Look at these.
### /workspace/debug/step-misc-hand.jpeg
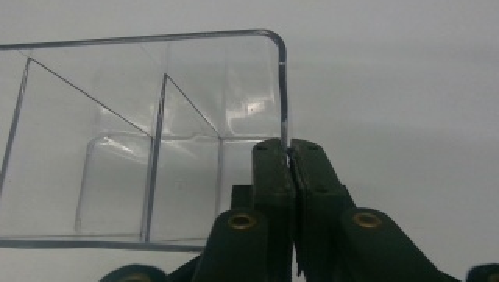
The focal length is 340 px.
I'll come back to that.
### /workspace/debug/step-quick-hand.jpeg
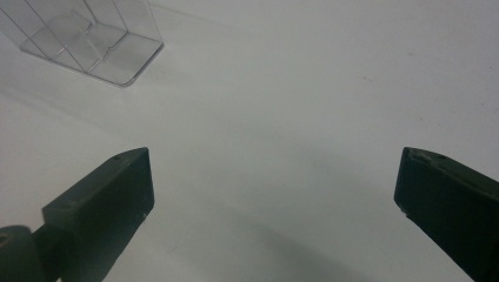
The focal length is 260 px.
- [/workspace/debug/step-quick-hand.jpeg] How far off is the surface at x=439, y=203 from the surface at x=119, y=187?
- I'd say 9.2 cm.
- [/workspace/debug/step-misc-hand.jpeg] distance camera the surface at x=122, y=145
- 20.6 cm or so.
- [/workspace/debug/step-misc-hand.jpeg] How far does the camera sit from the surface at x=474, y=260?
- I'd say 15.7 cm.
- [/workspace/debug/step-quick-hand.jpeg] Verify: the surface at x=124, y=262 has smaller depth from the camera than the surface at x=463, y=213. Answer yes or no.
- no
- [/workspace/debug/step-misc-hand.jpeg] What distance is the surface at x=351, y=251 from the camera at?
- Depth: 6.4 cm.
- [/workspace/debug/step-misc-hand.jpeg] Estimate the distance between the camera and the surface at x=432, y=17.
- Approximately 19.1 cm.
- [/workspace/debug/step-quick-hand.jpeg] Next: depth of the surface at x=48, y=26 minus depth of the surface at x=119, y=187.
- by 14.9 cm
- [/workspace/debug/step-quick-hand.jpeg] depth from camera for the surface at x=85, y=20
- Around 25.0 cm.
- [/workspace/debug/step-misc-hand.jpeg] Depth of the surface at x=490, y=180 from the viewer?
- Roughly 16.4 cm from the viewpoint.
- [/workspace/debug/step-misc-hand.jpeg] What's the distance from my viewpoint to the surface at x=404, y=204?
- Maybe 16.8 cm.
